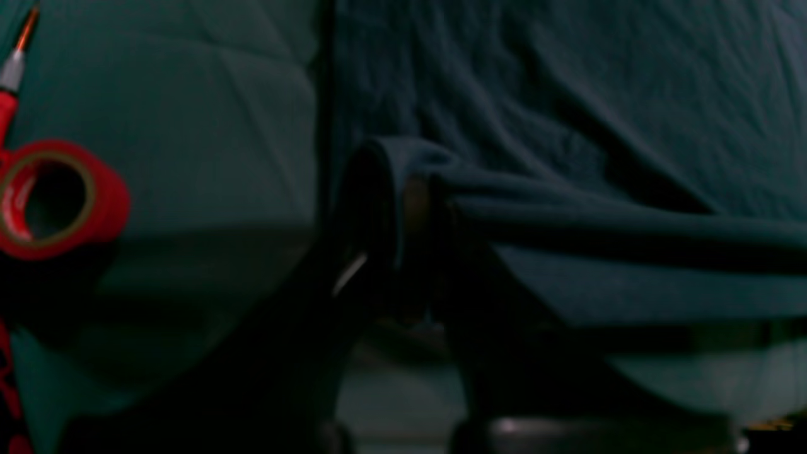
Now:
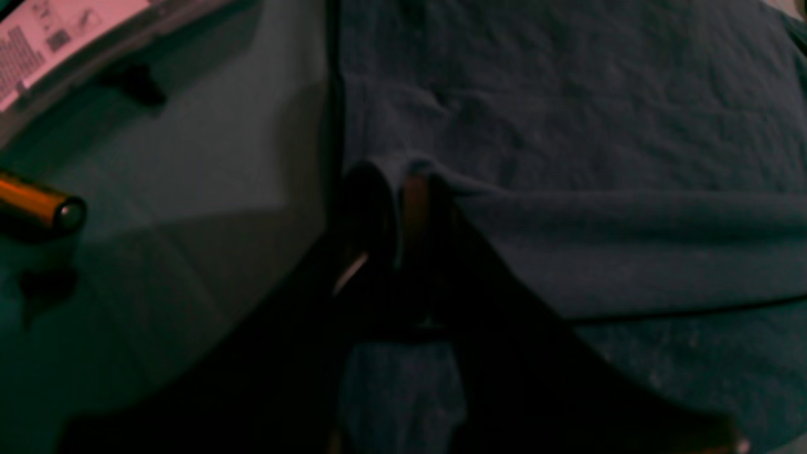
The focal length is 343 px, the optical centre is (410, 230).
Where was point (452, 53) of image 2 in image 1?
out of view
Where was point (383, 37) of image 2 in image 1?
out of view
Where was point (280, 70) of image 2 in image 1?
out of view
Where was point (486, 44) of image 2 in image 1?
out of view
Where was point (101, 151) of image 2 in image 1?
out of view
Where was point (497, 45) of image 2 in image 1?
out of view
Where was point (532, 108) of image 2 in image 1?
out of view
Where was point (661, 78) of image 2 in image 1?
out of view
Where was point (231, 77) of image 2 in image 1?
out of view
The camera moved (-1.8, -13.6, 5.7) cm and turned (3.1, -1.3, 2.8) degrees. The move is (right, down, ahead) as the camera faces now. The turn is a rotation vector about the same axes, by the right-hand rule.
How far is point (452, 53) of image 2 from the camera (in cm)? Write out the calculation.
Same point in image 1: out of view, so can't triangulate
Depth ≈ 17.0 cm
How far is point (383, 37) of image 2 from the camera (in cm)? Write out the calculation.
Same point in image 1: out of view, so can't triangulate
Depth ≈ 16.0 cm
